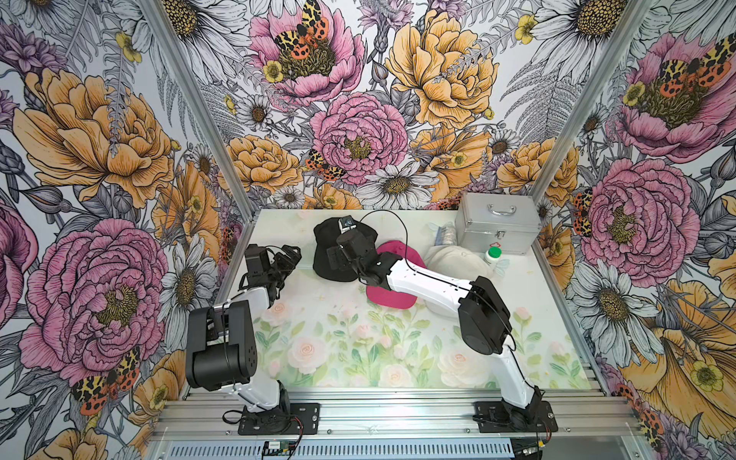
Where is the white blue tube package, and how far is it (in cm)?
(446, 235), 113.5 cm
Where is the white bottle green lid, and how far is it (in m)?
(493, 254), 0.982 m
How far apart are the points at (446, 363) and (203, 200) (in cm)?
92.3
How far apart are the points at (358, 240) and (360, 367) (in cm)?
39.7
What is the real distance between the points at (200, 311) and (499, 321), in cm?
54.2
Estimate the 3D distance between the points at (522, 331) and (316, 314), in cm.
65.3
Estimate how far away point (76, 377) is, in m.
0.55
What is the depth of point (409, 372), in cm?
83.3
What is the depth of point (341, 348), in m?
0.87
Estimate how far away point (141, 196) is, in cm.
70.2
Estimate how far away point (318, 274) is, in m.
1.01
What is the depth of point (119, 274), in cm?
64.3
